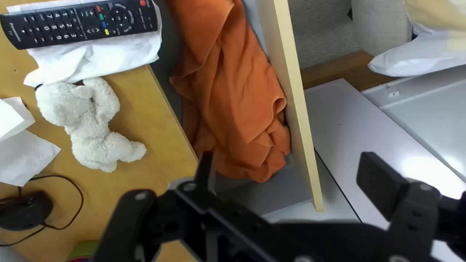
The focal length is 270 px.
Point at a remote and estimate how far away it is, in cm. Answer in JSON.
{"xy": [76, 23], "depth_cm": 38.7}
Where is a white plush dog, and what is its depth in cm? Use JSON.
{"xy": [80, 107], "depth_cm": 42.1}
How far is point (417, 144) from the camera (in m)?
0.865
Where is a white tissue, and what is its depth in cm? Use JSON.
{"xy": [73, 62], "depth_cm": 41.9}
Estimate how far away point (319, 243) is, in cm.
8.5
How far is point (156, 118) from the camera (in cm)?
51.2
